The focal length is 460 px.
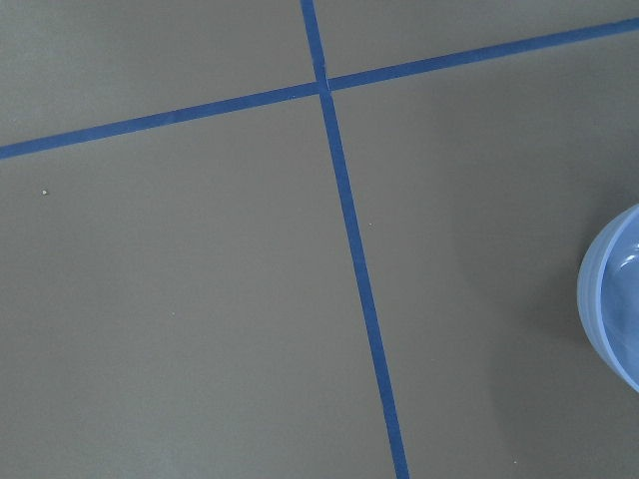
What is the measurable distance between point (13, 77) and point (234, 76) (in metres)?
0.176

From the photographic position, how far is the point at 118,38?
1.201ft

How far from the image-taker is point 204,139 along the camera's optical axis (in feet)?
1.196

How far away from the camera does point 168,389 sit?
14.30 inches

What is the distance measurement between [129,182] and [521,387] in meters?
0.345

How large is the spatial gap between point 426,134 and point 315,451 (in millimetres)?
262

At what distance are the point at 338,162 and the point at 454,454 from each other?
0.245 meters

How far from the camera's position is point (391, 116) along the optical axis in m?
0.362

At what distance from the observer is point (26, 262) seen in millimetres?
366

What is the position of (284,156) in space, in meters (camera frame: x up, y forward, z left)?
(0.067, 0.363, 0.028)

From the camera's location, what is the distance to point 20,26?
36.7cm

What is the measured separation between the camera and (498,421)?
360 millimetres

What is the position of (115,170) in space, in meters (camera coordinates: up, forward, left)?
(0.057, 0.365, 0.161)

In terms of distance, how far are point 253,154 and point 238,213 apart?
48mm

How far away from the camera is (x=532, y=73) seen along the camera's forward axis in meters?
0.361

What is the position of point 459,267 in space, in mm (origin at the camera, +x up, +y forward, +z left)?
(-20, 361, -109)

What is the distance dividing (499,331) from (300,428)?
0.172 metres

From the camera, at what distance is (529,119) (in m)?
0.361
